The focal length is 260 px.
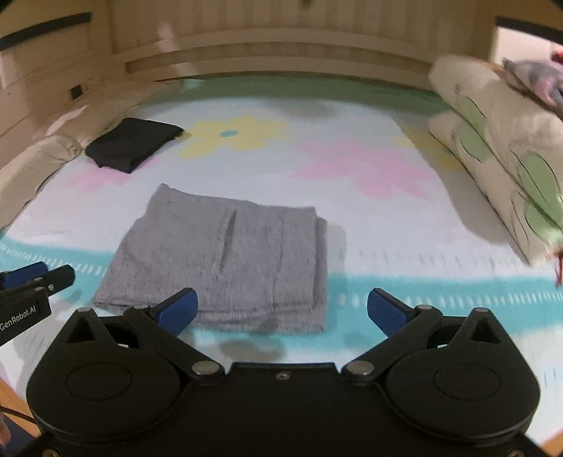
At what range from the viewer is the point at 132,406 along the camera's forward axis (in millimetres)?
38

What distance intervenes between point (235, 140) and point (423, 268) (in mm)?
523

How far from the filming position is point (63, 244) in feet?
1.19

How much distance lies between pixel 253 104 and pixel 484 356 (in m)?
0.94

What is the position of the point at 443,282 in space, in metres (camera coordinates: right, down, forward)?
(0.223, 0.075, 0.322)

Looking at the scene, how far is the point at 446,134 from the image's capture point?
60.4 cm

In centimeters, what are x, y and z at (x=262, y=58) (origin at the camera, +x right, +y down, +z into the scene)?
(-10.9, -77.7, 101.2)

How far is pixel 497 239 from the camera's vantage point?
1.249 feet

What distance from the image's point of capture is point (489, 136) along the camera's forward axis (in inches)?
16.09

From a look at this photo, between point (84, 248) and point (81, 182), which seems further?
point (81, 182)

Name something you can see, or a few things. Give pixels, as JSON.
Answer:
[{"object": "patterned cloth", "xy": [535, 79]}]

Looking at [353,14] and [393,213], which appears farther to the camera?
[353,14]

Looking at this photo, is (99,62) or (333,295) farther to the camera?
(99,62)

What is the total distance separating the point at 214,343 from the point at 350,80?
1.21 meters

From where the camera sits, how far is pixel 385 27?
0.87 meters

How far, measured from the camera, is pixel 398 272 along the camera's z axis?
13.35 inches

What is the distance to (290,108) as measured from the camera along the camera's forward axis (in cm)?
81.2

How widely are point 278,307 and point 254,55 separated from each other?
1.15 metres
